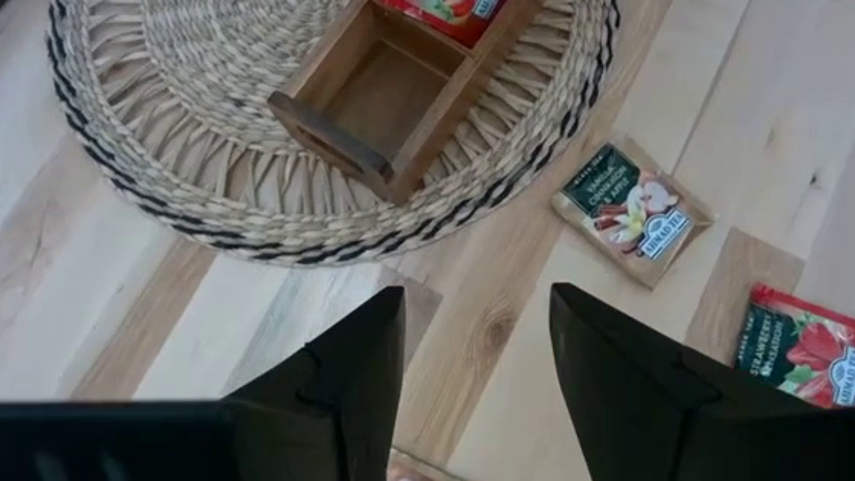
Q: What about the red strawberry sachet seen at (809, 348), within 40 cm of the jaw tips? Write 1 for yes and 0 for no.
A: 1
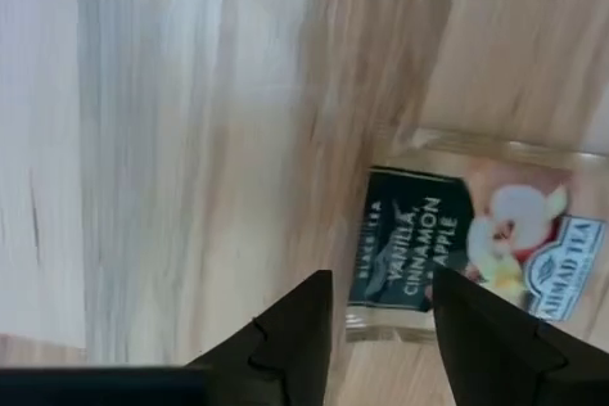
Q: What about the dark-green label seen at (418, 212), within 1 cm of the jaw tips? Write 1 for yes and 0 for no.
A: 0
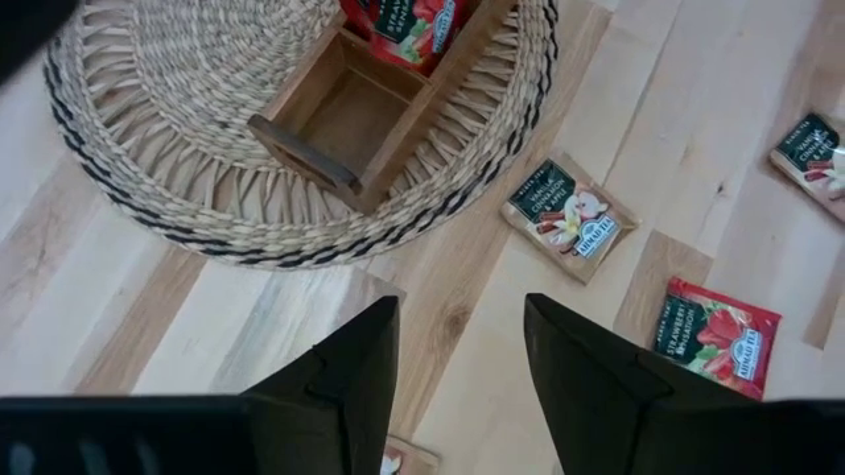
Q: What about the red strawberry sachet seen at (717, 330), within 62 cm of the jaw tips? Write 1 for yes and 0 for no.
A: 1
